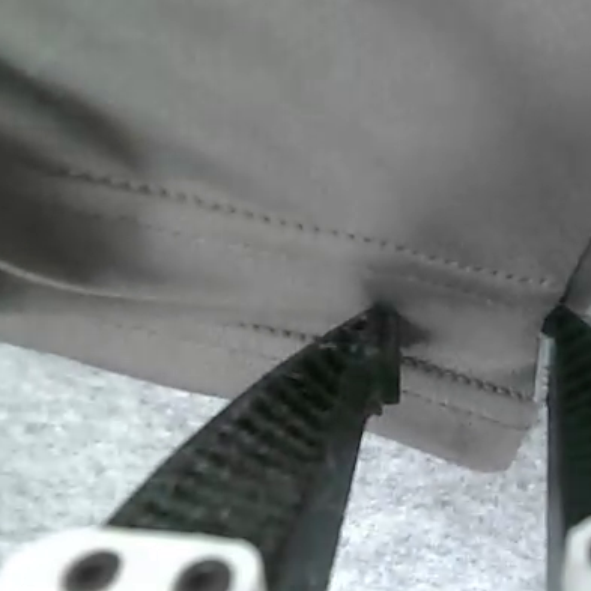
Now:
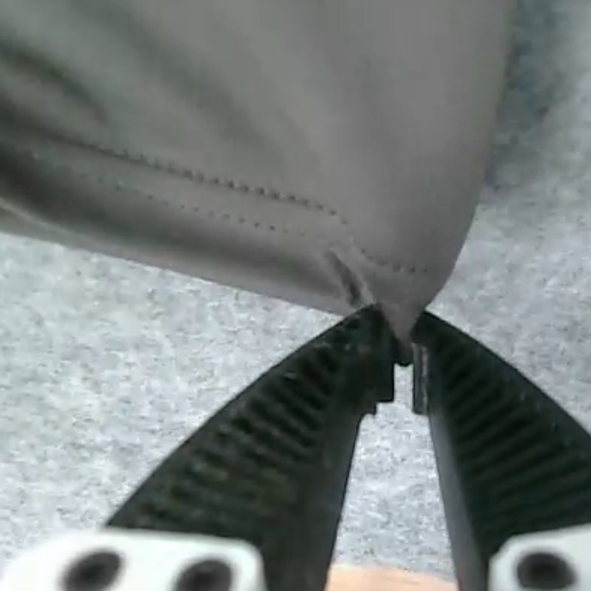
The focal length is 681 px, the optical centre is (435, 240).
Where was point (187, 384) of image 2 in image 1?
hidden
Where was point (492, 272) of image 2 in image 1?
out of view
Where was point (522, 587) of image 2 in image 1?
on the gripper
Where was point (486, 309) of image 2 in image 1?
out of view
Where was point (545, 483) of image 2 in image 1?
on the gripper
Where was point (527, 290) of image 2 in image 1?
out of view
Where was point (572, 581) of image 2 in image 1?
on the gripper
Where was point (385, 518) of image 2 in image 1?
out of view
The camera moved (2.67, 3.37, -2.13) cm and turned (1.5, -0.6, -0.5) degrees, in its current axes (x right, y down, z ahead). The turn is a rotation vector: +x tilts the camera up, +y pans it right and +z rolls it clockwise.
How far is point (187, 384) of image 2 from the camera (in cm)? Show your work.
Same point in image 1: hidden, so can't triangulate
Estimated depth ≈ 17.9 cm
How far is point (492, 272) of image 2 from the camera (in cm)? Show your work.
Same point in image 1: out of view, so can't triangulate
Estimated depth ≈ 15.4 cm
